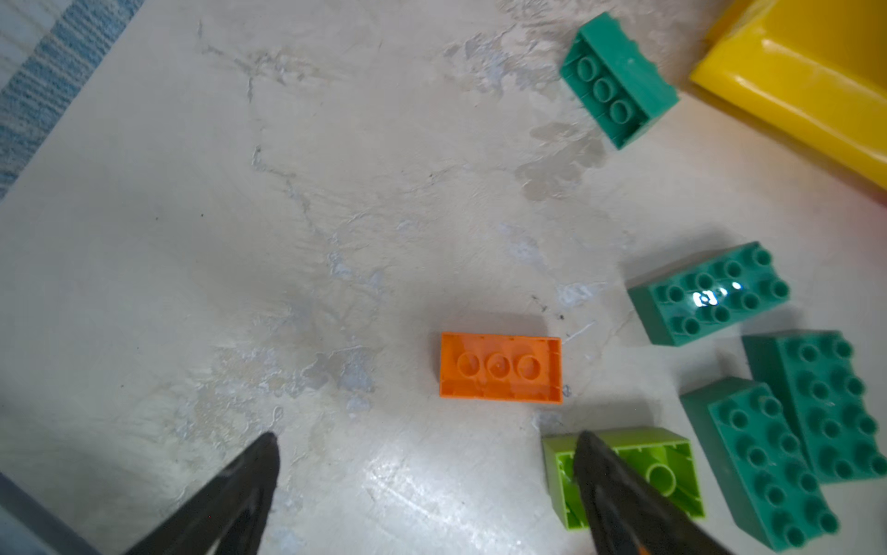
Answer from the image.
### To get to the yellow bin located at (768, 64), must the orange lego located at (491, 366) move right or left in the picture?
right

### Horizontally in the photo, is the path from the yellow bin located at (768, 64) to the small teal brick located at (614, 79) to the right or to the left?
left

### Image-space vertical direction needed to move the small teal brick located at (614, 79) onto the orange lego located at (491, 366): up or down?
down

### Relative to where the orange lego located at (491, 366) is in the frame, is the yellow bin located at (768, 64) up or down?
up

